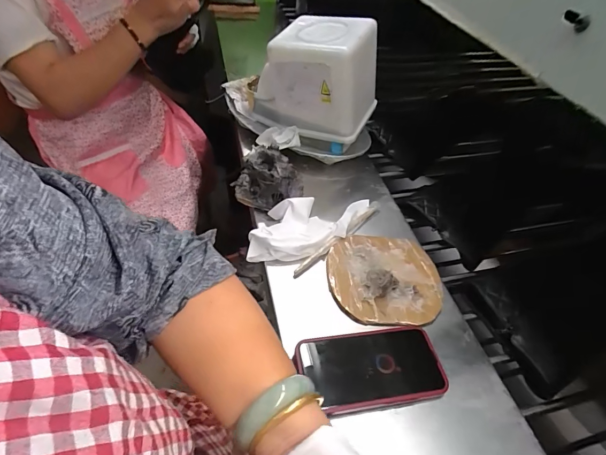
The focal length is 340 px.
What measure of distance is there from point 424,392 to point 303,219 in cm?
27.1

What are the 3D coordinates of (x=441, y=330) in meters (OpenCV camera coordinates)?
(0.173, 0.128, 0.429)

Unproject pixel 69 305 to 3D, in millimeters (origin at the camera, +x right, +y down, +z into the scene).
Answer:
(-137, 46, 202)

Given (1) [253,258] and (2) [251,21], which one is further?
(2) [251,21]

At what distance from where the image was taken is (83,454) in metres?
0.150

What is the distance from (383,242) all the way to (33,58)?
0.682 meters

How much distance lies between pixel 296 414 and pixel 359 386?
147 mm

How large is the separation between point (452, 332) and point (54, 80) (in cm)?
76.1

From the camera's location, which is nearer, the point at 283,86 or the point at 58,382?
the point at 58,382

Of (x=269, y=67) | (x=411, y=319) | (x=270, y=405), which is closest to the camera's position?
(x=270, y=405)

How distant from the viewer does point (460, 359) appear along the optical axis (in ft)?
1.344

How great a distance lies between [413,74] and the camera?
1.916 feet

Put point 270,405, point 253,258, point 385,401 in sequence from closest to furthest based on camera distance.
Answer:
point 270,405, point 385,401, point 253,258

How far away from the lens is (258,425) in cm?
24.3

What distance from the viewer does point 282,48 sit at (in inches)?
21.96

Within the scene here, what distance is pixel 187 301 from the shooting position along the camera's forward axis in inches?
10.94

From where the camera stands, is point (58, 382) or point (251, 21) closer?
point (58, 382)

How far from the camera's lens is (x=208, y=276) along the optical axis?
29.1cm

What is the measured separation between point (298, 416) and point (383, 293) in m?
0.231

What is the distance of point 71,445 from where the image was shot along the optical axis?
0.149m

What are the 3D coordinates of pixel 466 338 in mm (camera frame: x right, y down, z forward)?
(202, 137, 425)

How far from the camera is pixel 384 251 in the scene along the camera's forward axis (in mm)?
503
